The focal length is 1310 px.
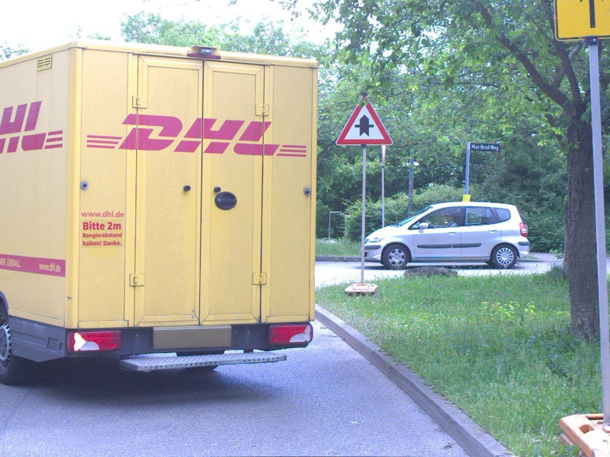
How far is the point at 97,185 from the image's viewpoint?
9234mm

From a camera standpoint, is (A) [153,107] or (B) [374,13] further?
(B) [374,13]

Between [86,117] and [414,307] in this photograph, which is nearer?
[86,117]

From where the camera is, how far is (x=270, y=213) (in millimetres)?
9966

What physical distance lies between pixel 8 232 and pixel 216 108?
2213 mm

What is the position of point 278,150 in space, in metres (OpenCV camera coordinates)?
(-0.20, -0.59, 9.96)

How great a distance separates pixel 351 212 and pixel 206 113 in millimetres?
33000

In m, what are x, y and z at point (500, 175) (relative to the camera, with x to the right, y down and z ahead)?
(6.45, -1.74, 43.13)

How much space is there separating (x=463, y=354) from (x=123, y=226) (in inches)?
144

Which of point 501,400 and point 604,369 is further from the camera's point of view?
point 604,369

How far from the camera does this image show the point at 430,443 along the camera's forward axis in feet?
27.7

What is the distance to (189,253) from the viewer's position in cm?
963

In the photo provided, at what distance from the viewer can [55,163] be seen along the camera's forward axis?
9617mm

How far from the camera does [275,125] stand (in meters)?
9.93

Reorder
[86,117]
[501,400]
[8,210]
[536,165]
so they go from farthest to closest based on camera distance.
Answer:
1. [536,165]
2. [8,210]
3. [86,117]
4. [501,400]

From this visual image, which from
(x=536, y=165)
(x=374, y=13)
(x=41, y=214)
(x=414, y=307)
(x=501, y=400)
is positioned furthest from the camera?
(x=536, y=165)

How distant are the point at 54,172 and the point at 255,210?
1.52 m

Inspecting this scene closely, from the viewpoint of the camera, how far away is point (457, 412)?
8.94 metres

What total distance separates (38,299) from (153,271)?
109 cm

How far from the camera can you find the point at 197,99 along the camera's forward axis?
963 cm

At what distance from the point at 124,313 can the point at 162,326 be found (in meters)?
0.32

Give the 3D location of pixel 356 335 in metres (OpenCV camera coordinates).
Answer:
(0.55, 1.15, 14.13)

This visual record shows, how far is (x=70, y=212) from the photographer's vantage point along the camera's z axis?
30.8ft
